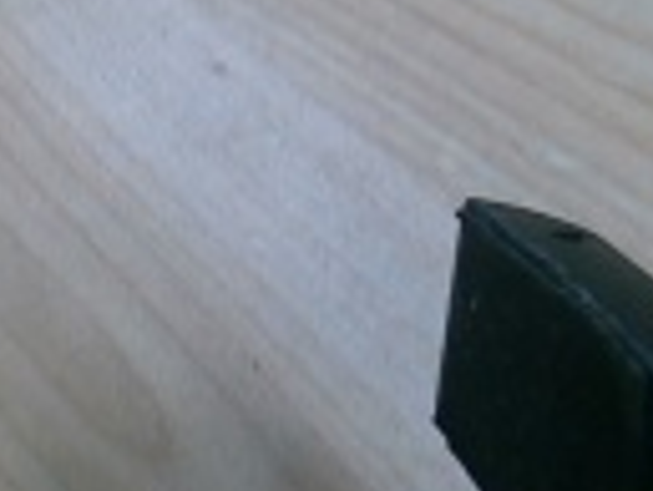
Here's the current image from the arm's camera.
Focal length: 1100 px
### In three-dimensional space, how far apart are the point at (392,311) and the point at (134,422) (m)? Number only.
0.034

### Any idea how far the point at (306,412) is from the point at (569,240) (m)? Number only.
0.045

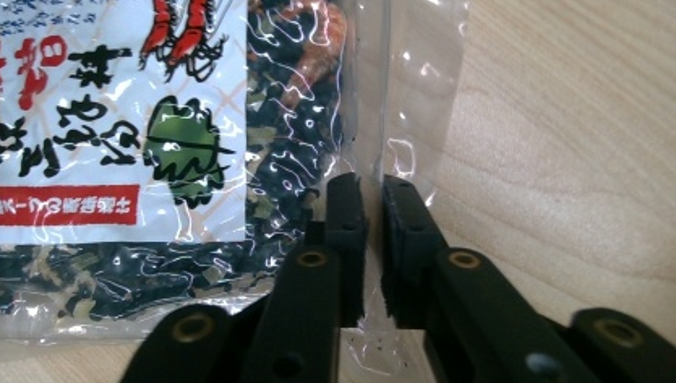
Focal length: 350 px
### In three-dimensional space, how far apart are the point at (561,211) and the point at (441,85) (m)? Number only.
0.056

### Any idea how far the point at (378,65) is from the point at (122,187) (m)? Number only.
0.078

